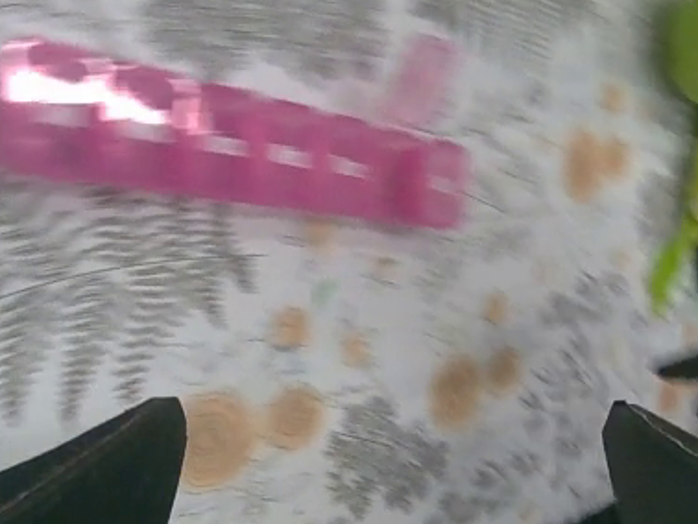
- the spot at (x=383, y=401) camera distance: 34.3 cm
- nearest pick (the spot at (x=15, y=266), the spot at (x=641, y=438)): The spot at (x=641, y=438)
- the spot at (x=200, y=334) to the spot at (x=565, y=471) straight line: 28.7 cm
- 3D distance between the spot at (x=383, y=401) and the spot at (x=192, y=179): 14.7 cm
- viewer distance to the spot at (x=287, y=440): 30.9 cm
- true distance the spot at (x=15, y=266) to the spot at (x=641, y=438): 19.5 cm
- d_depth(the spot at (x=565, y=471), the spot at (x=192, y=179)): 20.2 cm
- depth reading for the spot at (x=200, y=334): 27.9 cm
